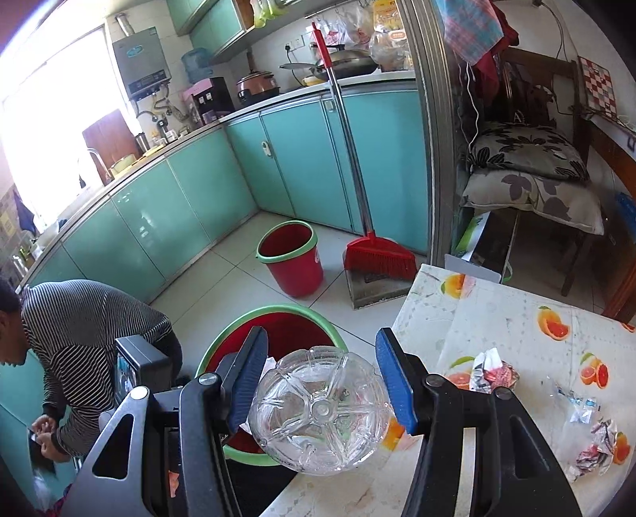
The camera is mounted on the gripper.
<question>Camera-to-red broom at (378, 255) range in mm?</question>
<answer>900 millimetres</answer>
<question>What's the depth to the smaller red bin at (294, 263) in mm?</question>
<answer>889 millimetres</answer>
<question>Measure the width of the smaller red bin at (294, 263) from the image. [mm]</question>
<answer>309 millimetres</answer>
